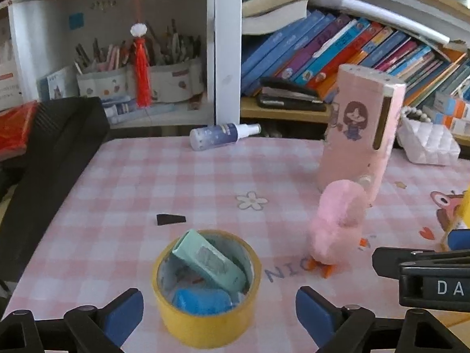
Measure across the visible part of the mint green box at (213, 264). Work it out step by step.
Actual size ≈ 2.5 cm
Edges: (203, 277), (222, 254)
Apparent size = √((222 - 203)² + (277 - 254)²) = 30 px
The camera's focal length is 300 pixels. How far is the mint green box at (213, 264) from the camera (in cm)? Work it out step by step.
Distance from the camera = focal length · actual size / apparent size = 300 · 2.5 / 30 = 25.0 cm
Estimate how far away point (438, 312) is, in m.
0.231
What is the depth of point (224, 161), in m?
0.433
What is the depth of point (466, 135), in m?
0.514
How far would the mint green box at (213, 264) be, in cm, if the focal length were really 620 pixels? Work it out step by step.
Distance from the camera = focal length · actual size / apparent size = 620 · 2.5 / 30 = 51.7 cm
